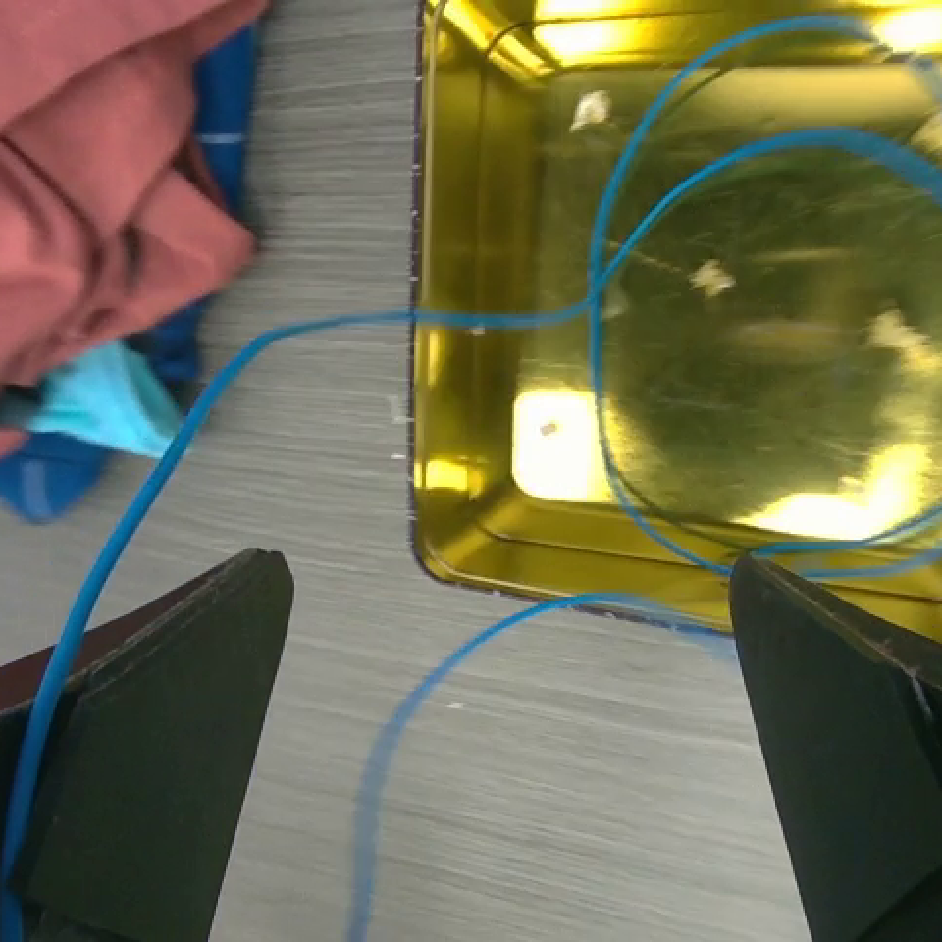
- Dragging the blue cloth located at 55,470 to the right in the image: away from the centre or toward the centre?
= toward the centre
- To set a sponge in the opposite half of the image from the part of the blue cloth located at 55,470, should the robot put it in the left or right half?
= right
